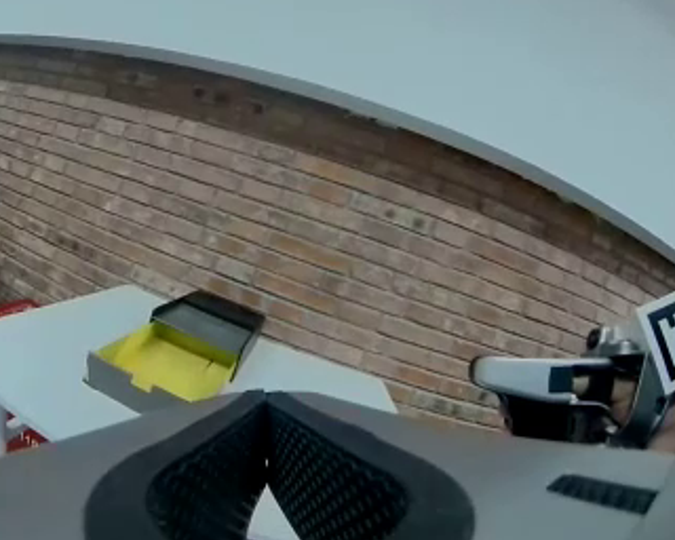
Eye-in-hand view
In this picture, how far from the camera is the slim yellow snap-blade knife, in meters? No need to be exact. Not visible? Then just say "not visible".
not visible
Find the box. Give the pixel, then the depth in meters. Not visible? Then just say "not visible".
(159, 361), 0.51 m
